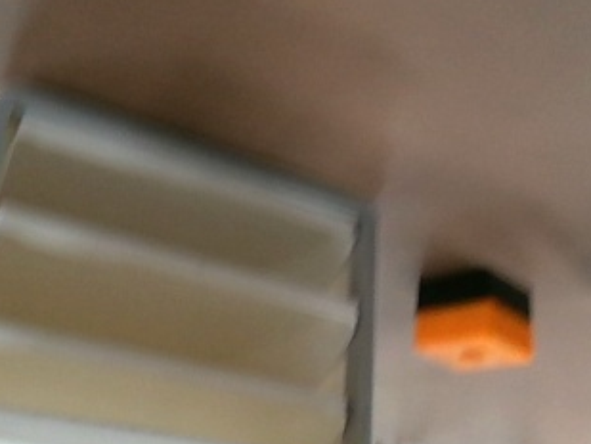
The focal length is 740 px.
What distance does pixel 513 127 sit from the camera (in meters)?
0.45

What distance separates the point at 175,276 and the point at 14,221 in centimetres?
10.6

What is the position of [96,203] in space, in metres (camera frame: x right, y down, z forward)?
(-0.127, -0.011, 0.463)

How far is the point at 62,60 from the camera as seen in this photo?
432 mm

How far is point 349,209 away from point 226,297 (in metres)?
0.12

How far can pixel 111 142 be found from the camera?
46.6 cm

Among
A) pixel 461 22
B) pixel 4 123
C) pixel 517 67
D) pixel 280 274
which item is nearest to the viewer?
pixel 461 22

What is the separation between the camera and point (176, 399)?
0.46 meters

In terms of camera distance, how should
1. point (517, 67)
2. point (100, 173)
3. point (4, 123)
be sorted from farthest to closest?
1. point (100, 173)
2. point (4, 123)
3. point (517, 67)

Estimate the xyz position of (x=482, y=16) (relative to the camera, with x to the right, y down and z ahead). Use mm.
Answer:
(89, -99, 364)

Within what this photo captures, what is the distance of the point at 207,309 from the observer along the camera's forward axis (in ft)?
1.59

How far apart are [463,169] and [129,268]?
0.23 metres

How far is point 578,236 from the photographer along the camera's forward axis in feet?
1.86

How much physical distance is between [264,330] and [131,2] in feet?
0.78

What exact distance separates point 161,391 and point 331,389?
12.0cm

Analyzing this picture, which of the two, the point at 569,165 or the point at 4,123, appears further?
the point at 569,165

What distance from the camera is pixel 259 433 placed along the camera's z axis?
0.48 meters

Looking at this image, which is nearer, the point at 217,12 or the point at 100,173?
the point at 217,12

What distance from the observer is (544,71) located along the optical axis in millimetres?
397

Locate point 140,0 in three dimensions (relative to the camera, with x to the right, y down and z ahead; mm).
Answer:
(-80, -114, 377)

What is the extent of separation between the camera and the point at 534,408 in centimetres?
107.9

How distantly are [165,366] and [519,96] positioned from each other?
0.850ft

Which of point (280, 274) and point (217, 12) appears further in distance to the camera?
point (280, 274)
